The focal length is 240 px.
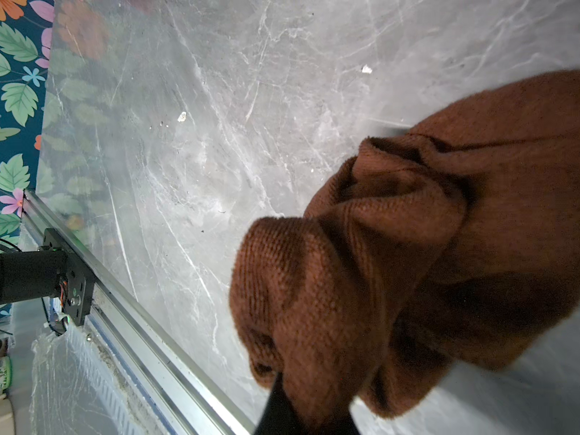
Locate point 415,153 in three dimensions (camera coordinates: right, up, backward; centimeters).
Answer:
(5.7, 2.7, -10.7)

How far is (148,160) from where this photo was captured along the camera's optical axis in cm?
26.7

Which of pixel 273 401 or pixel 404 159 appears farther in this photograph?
pixel 404 159

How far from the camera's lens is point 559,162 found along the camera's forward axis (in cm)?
7.8

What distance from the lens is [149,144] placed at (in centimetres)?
26.6

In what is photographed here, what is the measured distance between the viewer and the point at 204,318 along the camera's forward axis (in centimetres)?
21.1

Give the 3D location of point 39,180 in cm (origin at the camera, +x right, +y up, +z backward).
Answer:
(-52.8, 7.3, -52.9)

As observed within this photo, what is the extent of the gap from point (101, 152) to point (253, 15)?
28.5 cm

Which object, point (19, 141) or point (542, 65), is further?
point (19, 141)

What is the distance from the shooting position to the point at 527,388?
0.314 ft

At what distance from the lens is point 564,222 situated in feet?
0.252

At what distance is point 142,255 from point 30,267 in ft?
0.706

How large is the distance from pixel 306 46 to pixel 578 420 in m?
0.208

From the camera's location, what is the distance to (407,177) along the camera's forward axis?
9.8 centimetres

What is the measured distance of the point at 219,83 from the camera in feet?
0.661

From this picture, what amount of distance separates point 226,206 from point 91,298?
29.2cm

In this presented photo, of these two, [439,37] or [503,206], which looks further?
[439,37]
